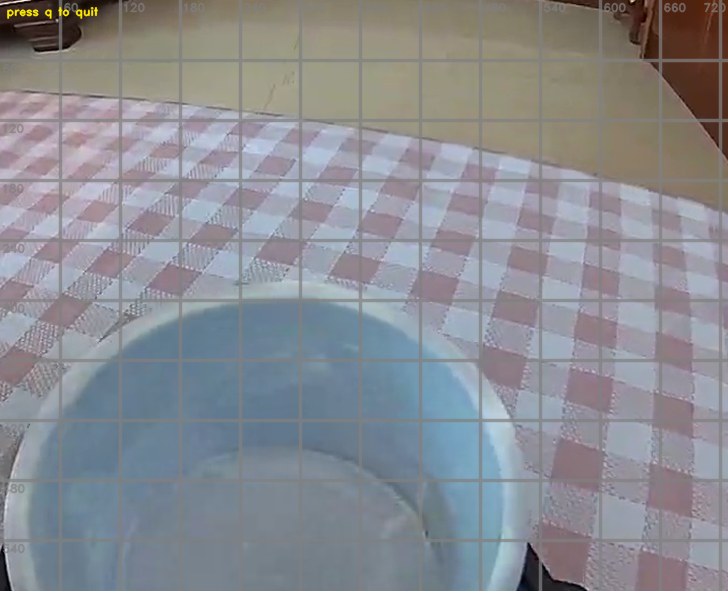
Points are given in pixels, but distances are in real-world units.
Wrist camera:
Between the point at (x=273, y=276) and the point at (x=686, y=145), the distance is 57 in.
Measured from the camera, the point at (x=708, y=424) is 7 in away.
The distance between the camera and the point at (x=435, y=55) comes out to 67 in.
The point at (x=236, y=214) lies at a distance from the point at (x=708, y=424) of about 8 in.
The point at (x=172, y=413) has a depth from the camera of 5 in.
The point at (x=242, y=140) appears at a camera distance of 12 in.
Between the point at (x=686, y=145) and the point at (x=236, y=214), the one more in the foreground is the point at (x=236, y=214).
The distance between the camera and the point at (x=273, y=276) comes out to 9 in.
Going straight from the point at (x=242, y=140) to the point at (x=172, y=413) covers 8 in.
